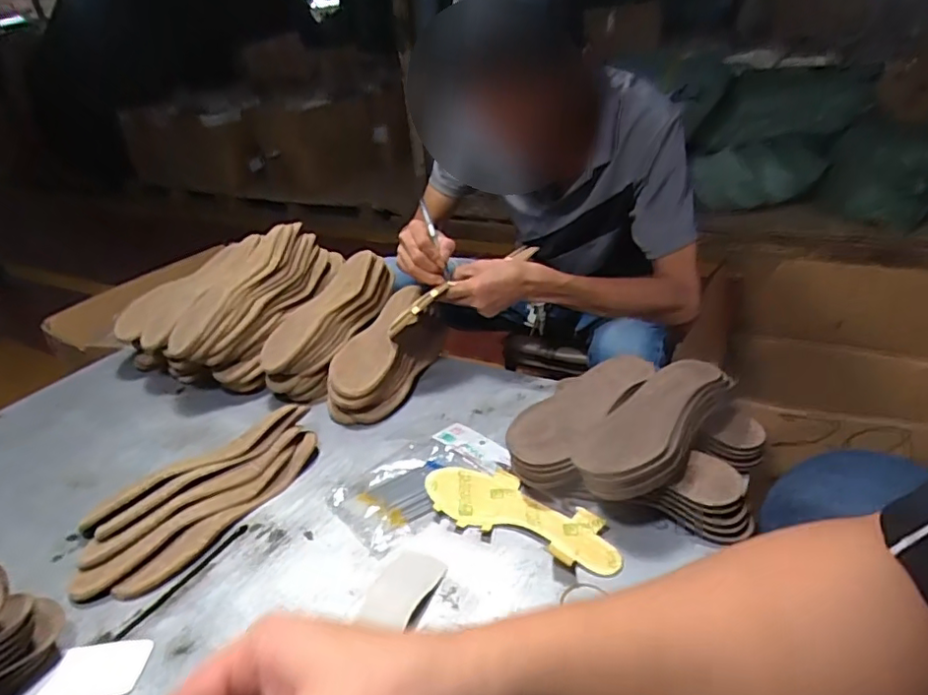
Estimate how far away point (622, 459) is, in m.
0.613
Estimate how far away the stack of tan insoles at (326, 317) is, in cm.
89.2
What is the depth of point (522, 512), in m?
0.607
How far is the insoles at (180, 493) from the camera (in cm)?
65.2
